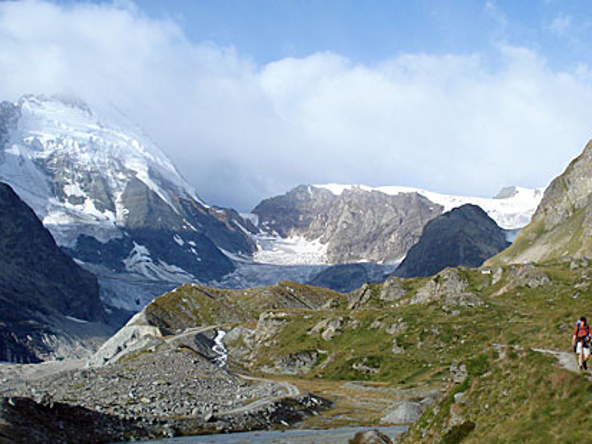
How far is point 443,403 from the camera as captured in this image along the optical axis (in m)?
33.9

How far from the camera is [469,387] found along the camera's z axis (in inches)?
1298

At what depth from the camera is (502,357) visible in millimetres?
33295

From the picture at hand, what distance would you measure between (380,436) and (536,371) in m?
46.8

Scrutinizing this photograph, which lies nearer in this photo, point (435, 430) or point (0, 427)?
point (435, 430)

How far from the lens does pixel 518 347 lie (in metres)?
34.8

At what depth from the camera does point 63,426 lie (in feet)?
245

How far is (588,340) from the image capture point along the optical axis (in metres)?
27.6

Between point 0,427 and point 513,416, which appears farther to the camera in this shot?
point 0,427

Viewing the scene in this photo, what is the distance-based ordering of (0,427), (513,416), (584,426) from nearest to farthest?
(584,426) → (513,416) → (0,427)

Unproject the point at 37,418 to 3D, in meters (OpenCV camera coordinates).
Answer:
(-33.53, 25.68, 72.26)

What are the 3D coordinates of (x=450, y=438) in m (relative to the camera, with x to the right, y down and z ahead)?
(8.41, 11.81, 30.08)

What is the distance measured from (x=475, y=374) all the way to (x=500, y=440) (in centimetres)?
755

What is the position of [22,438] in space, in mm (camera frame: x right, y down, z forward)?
(-31018, 24654, 62866)

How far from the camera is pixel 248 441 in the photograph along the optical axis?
255ft

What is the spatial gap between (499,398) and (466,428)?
241cm

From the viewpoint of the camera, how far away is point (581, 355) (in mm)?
28248

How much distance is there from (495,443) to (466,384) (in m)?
7.15

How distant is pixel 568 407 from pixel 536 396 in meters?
2.57

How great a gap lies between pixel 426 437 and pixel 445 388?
5.17 m

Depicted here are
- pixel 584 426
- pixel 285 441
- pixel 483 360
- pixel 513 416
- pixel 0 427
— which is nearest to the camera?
pixel 584 426

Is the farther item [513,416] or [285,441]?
[285,441]

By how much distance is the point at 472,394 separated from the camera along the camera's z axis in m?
32.2
